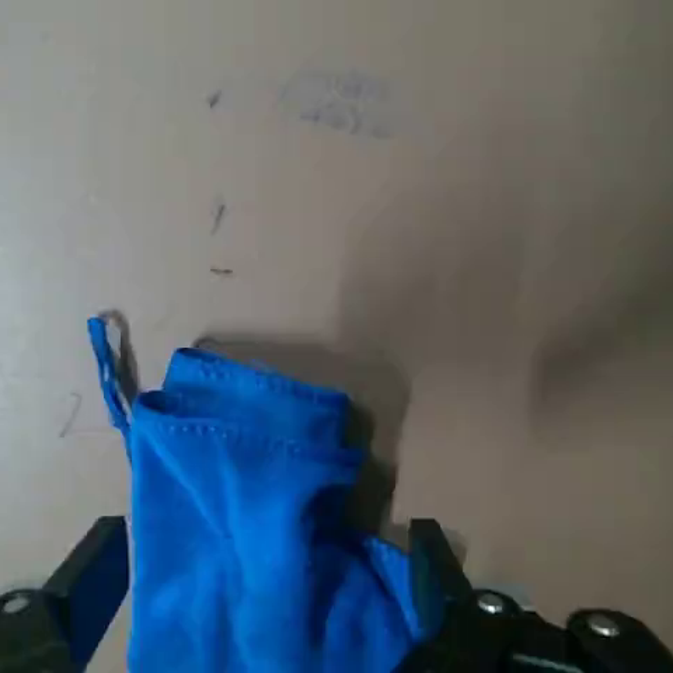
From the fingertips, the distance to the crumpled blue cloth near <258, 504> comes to twenty-three millimetres.
